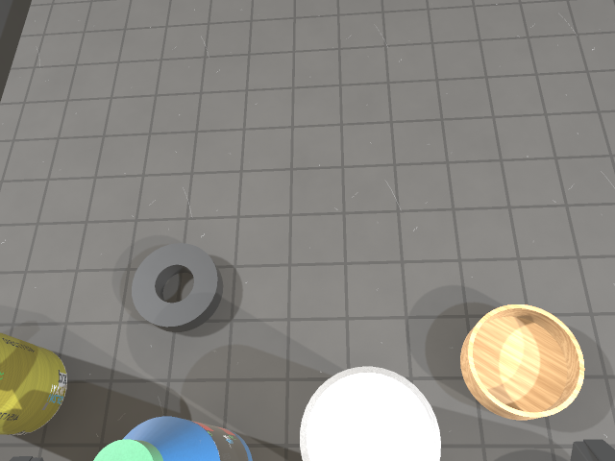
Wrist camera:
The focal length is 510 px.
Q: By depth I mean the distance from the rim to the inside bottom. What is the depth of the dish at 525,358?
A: ~2.3 cm
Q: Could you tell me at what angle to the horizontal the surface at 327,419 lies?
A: ~0°
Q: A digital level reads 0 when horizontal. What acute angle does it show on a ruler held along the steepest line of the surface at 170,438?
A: ~65°
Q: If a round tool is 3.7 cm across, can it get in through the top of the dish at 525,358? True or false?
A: true
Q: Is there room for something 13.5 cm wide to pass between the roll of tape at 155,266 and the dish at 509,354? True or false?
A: true
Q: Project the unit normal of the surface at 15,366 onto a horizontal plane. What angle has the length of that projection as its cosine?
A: ~0°
